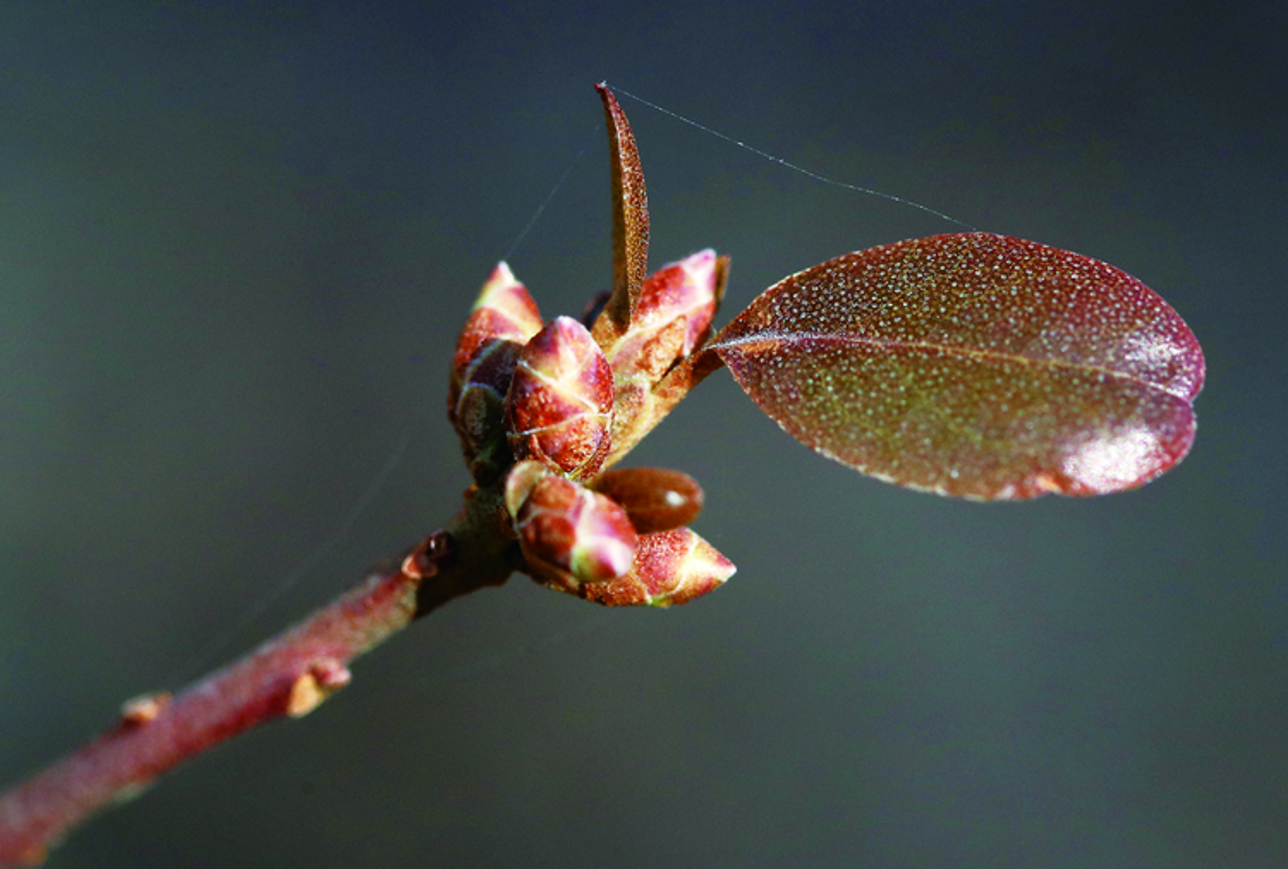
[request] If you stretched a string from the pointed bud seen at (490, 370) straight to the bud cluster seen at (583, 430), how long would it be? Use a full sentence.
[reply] The direct distance between the pointed bud seen at (490, 370) and the bud cluster seen at (583, 430) works out to 0.3 inches.
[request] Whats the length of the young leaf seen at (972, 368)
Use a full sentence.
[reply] A ruler laid along the young leaf seen at (972, 368) would read about 0.9 inches.
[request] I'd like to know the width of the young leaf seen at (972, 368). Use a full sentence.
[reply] The breadth of the young leaf seen at (972, 368) is about 0.5 inches.
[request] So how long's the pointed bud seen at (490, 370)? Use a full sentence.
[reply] In real life, the pointed bud seen at (490, 370) is about 0.4 inches long.
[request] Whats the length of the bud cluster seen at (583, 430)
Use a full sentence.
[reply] Based on the photo, the length of the bud cluster seen at (583, 430) is estimated at 0.7 inches.
